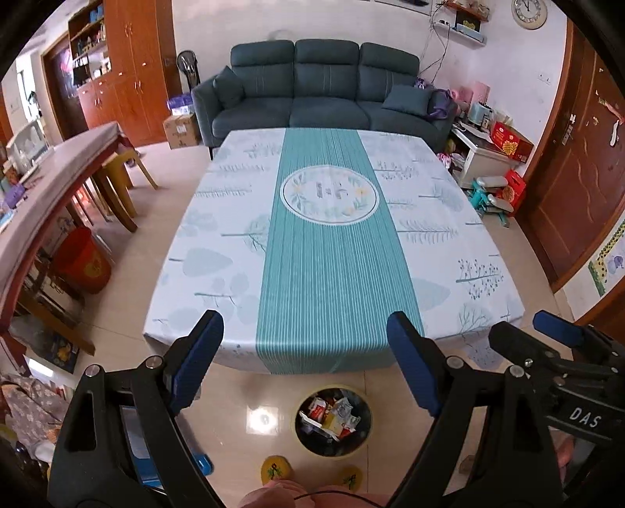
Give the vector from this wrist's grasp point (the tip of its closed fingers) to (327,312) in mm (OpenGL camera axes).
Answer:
(27, -56, -200)

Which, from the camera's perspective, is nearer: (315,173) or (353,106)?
(315,173)

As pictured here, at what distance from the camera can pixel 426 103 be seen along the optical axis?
152.8 centimetres

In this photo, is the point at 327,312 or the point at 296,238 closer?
the point at 327,312

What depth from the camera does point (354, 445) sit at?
510 millimetres

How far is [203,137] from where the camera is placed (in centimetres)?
163.4

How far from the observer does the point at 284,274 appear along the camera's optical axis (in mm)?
369

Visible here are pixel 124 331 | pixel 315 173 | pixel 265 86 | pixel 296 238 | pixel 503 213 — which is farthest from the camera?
pixel 265 86

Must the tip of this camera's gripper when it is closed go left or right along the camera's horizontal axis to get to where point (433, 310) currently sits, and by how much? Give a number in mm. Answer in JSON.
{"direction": "right", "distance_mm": 193}

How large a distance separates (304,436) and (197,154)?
86.96 inches

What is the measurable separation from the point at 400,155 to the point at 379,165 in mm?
110

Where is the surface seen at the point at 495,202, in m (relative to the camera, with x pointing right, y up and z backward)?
(1.393, 0.334, -1.369)

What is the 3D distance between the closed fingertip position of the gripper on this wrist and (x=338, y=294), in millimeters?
224

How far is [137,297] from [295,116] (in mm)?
1562

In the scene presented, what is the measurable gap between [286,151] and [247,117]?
4.022 feet

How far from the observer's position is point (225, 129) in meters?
1.556

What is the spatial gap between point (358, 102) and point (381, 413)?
2.246 meters

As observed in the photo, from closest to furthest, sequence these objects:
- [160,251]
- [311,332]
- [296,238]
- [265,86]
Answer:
[311,332], [296,238], [160,251], [265,86]

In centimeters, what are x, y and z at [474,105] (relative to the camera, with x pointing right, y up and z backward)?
(150.3, 128.1, -149.6)

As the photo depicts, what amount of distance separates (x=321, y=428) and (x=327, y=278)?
0.546 meters

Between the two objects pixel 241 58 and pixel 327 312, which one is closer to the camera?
pixel 327 312

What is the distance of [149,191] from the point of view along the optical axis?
1.603 metres

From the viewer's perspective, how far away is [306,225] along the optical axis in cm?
43.6

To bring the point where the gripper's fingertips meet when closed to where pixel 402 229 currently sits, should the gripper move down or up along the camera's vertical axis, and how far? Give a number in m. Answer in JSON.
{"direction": "up", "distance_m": 0.070}

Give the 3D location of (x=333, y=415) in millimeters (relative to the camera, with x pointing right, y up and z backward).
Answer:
(79, -529, -622)

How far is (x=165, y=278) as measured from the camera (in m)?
0.350

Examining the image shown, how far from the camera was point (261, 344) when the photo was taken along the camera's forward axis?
298 mm
